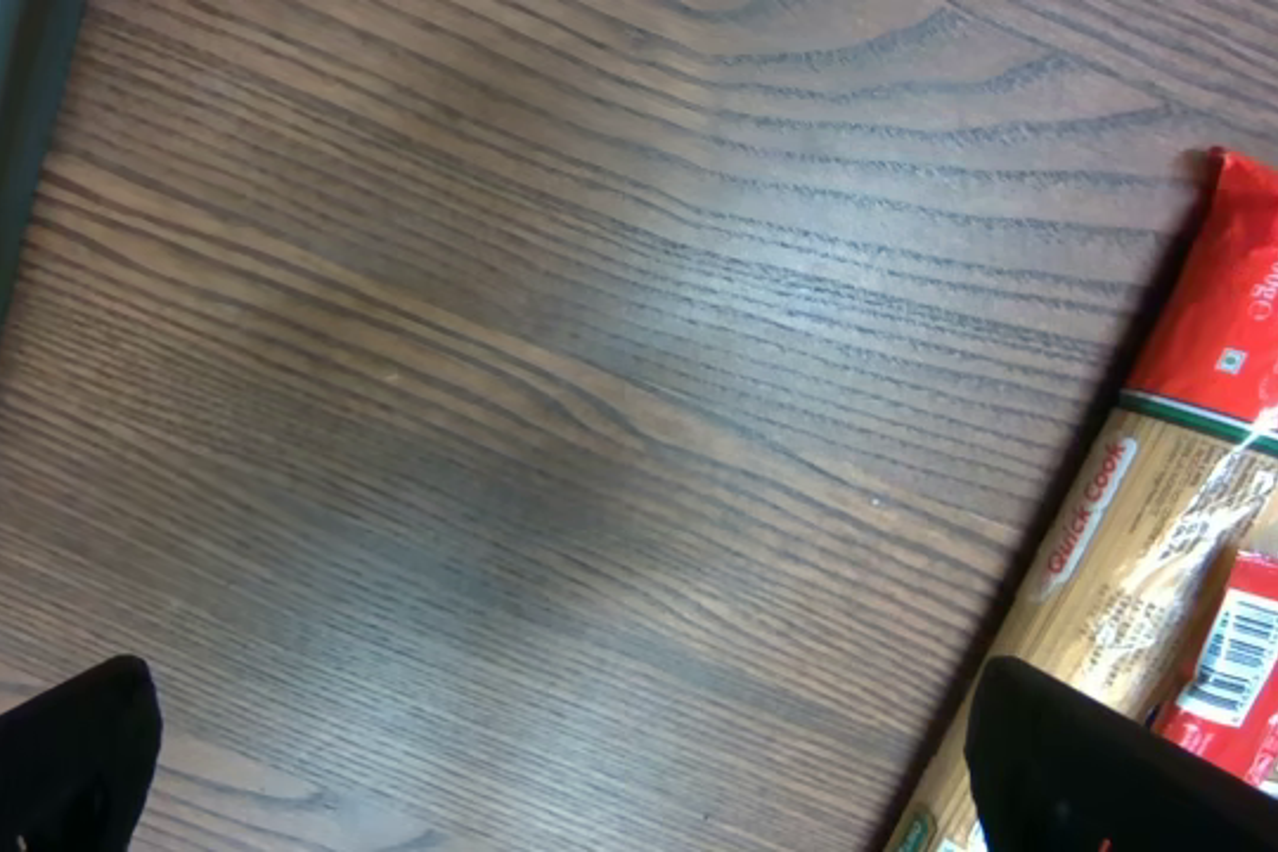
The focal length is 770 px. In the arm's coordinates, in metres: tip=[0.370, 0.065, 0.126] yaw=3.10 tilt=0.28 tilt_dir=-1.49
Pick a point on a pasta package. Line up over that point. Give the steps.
Pasta package: at (1203, 429)
Going straight down, the gripper lands at: (565, 463)
Error right in the picture ≈ 0.162 m
Error up in the picture ≈ 0.018 m
Picture right, in the arm's axes = (cos(yaw), sin(yaw)) = (cos(3.10), sin(3.10)) = (-0.999, 0.042)
Picture up, in the arm's axes = (-sin(yaw), cos(yaw)) = (-0.042, -0.999)
Move = error right * picture right + error up * picture up = 0.162 * (-0.999, 0.042) + 0.018 * (-0.042, -0.999) = (-0.163, -0.011) m
Target = tip + move = (0.370, 0.065) + (-0.163, -0.011) = (0.207, 0.054) m
Distance to move = sqrt((-0.163)^2 + (-0.011)^2) = 0.163 m
Lined up to begin with (within 0.02 m)? 0.163 >= 0.02, so no
